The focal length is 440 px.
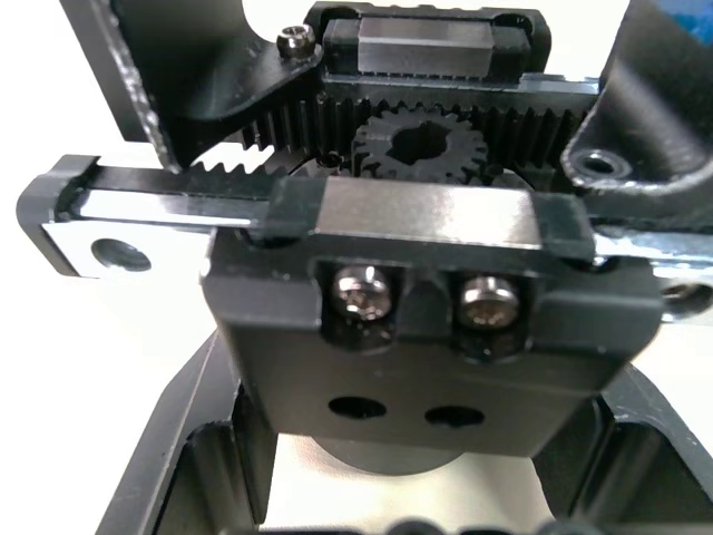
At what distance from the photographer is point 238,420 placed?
0.216ft

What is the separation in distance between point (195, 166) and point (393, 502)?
72 mm

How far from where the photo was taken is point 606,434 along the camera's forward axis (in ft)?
0.21

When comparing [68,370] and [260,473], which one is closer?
[260,473]

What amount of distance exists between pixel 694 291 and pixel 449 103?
0.145 feet

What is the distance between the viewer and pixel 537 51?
0.07m

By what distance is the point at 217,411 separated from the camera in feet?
0.21

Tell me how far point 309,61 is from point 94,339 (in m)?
0.09

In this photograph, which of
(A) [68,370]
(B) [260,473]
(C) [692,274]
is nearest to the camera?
(C) [692,274]

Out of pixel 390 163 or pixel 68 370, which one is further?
pixel 68 370

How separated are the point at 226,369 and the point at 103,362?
5.5 cm

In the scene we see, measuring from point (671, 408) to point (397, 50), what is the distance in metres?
0.07

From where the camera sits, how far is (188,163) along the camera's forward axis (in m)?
0.06

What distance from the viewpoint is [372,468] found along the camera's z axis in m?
0.09

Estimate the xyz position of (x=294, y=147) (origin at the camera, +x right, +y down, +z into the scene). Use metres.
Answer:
(-0.010, -0.020, 0.076)

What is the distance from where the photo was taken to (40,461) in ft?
0.31

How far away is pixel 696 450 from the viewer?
0.06m

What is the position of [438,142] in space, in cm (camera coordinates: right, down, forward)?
(1.3, -1.9, 6.8)

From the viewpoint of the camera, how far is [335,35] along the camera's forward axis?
6.9 cm

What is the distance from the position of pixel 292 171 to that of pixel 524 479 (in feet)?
0.23

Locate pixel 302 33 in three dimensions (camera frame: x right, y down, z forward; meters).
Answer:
(-0.008, -0.035, 0.067)

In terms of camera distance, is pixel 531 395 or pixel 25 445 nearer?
pixel 531 395

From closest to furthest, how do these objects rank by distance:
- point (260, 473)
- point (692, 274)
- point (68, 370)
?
point (692, 274)
point (260, 473)
point (68, 370)
